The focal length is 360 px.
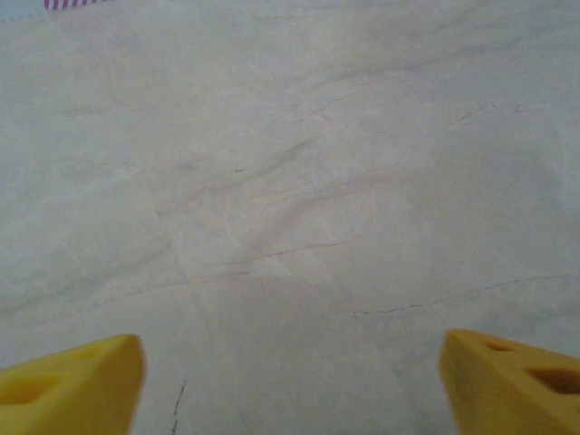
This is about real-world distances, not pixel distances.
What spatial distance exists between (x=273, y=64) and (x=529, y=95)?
16.1cm

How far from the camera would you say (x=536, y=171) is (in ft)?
0.547

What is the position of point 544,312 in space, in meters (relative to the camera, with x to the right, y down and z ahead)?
(0.097, 0.035, 0.132)

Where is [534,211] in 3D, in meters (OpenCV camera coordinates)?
(0.110, -0.003, 0.156)

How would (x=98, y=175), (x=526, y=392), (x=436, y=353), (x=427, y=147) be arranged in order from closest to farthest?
(x=526, y=392) → (x=436, y=353) → (x=427, y=147) → (x=98, y=175)

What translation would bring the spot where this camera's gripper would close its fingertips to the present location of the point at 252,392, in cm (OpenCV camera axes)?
(-1.4, 3.1, 4.1)

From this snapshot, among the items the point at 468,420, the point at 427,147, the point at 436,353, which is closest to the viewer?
the point at 468,420

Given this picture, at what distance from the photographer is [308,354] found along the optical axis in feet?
0.453

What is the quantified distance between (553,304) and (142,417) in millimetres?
162

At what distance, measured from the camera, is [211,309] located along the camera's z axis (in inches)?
6.13

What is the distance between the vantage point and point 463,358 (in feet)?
0.271

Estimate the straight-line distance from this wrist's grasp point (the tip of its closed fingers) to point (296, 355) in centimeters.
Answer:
5.0

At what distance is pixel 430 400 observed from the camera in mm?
123

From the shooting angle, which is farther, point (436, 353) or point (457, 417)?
point (436, 353)

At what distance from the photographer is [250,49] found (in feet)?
0.887

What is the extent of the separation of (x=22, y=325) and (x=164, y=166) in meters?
0.108

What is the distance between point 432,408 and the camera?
12.1cm

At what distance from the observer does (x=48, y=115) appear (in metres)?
0.267

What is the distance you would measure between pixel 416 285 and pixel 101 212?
170mm

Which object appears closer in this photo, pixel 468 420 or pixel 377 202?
pixel 468 420

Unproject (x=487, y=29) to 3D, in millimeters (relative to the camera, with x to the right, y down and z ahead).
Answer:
(134, -126, 235)

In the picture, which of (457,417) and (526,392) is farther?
(457,417)

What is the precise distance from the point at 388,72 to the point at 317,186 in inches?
3.95

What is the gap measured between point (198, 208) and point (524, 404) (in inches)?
6.28

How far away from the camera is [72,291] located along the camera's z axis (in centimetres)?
17.3

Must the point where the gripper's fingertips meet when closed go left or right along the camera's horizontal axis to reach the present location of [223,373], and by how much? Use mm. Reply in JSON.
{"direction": "left", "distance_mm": 26}

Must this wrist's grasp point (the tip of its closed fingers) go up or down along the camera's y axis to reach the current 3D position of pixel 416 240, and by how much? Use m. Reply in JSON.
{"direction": "up", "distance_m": 0.025}
